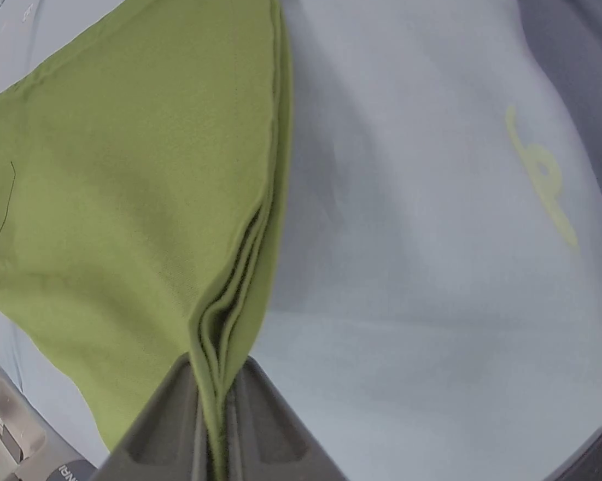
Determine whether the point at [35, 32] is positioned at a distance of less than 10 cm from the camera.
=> no
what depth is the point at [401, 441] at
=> roughly 10.8 cm
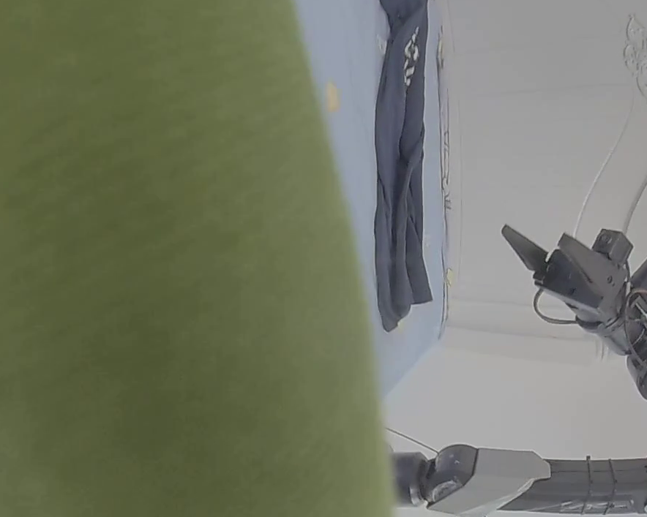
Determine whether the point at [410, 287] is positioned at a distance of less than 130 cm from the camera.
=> yes
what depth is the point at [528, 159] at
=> roughly 92.8 cm
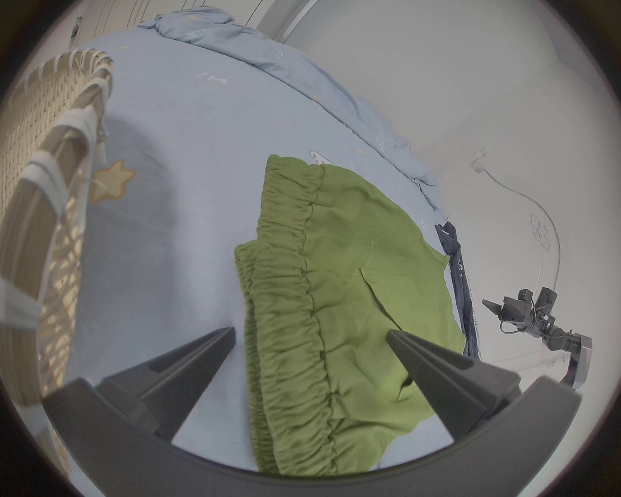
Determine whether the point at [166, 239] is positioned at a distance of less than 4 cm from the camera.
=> no
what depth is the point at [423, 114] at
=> roughly 104.9 cm
